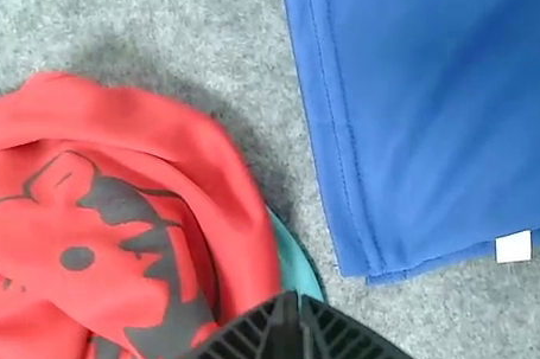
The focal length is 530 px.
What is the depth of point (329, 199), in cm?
24.1
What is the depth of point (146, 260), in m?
0.192
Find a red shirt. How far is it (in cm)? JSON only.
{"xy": [84, 238], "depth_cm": 18.9}
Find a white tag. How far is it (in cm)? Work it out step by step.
Position in the image: (512, 248)
Endpoints: (495, 247), (532, 247)
Size in the image = 532 - 495 = 37 px
Real size ~ 1.5 cm
Depth = focal length * real size / size in the image = 530 * 1.5 / 37 = 21.5 cm
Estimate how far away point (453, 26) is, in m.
0.224
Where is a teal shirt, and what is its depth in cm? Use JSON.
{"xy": [297, 271], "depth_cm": 24.1}
